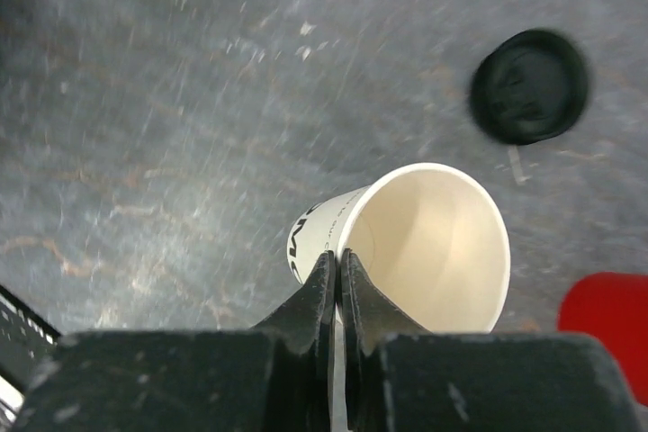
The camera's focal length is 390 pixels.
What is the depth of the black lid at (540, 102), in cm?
33.8
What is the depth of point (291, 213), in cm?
35.5
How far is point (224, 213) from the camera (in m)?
0.350
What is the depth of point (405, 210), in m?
0.197
